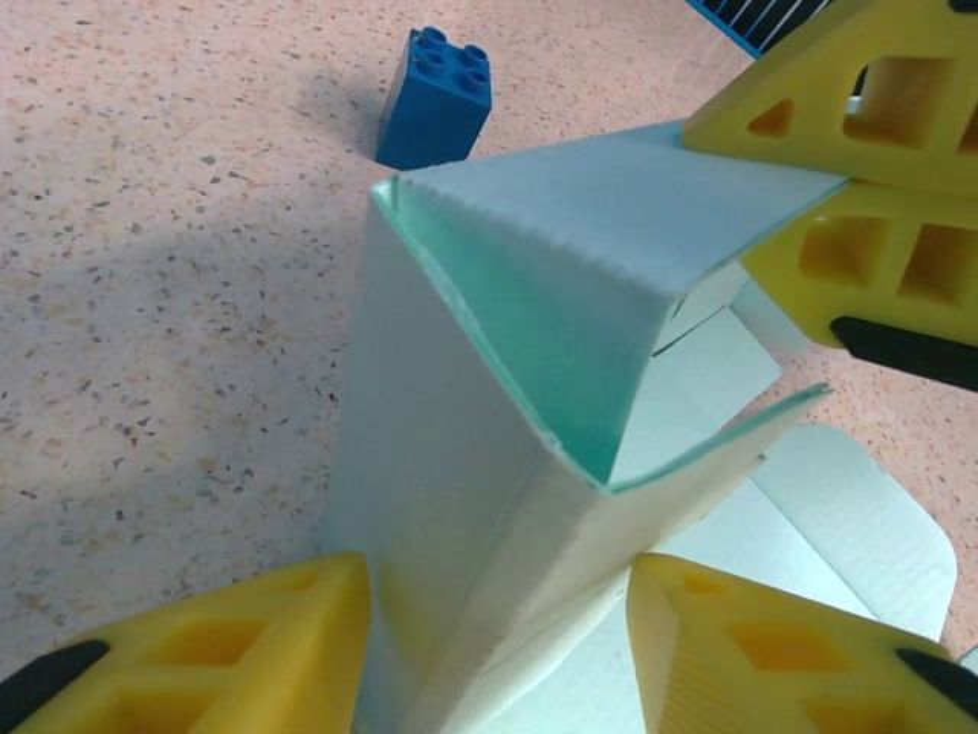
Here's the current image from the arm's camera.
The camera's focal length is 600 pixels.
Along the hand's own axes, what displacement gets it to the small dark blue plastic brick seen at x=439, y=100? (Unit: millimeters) 21 millimeters to the left, 62 millimeters up and 156 millimeters forward in the gripper frame.
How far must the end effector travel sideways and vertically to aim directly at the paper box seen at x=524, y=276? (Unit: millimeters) Go 3 millimeters to the right and 53 millimeters up.
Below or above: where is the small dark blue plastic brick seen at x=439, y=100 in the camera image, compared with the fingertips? In the camera image, the small dark blue plastic brick seen at x=439, y=100 is above the fingertips.
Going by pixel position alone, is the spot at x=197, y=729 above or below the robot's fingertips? The spot at x=197, y=729 appears below the robot's fingertips in the photo.
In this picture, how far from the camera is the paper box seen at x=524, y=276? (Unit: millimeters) Depth: 61 millimeters.
